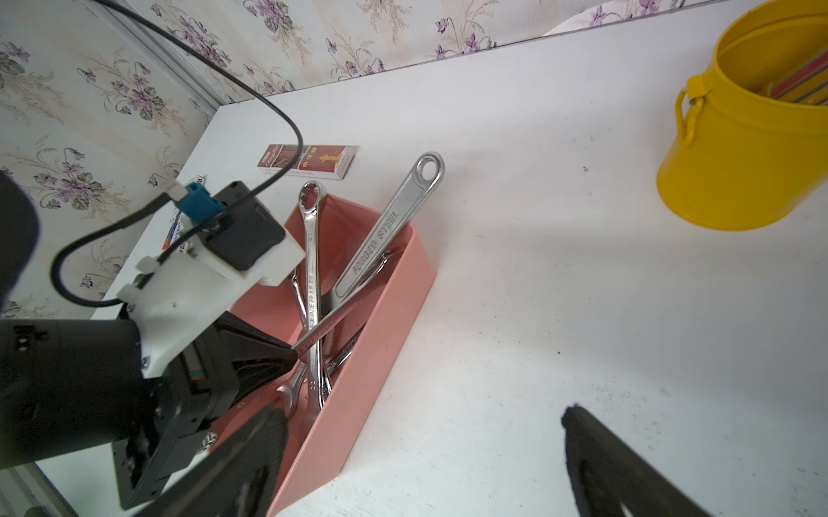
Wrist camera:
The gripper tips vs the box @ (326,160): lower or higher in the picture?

Lower

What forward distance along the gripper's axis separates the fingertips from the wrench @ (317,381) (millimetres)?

149 millimetres

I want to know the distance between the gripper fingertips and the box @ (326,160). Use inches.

16.9 inches

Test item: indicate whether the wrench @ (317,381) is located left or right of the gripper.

Left

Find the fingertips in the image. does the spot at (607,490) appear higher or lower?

Lower

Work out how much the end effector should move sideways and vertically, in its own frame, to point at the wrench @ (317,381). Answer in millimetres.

101 millimetres to the left, then 150 millimetres down

